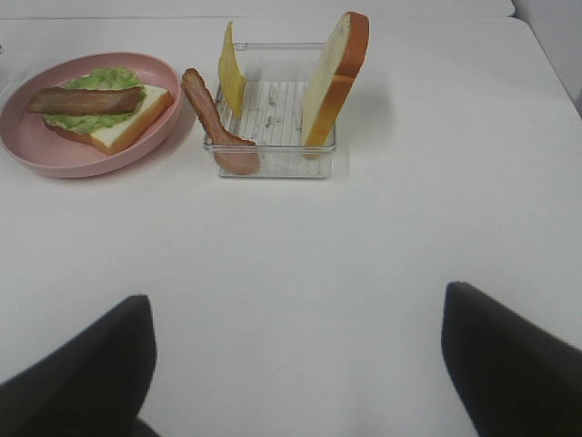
Tell me the distance between pixel <262, 403> and pixel <81, 207>. Answer in cm.
about 27.2 centimetres
Between pixel <81, 207> and pixel <486, 275>, what's closest to the camera?
pixel <486, 275>
What distance separates pixel <262, 403> from the camera? Answer in cm.
about 33.6 centimetres
Distance of pixel <398, 125> from the lens? Answer in cm.
about 52.6 centimetres
